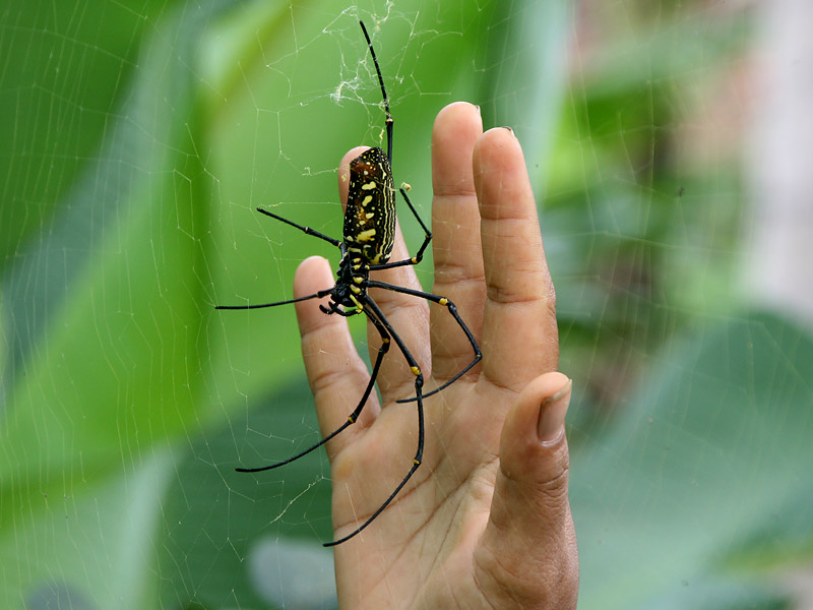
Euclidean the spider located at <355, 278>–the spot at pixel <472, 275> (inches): 1.8
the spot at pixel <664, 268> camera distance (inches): 15.9
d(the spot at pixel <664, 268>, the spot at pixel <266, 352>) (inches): 6.1
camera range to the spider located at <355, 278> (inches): 12.0
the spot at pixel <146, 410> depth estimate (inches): 13.1
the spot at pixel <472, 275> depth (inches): 13.2
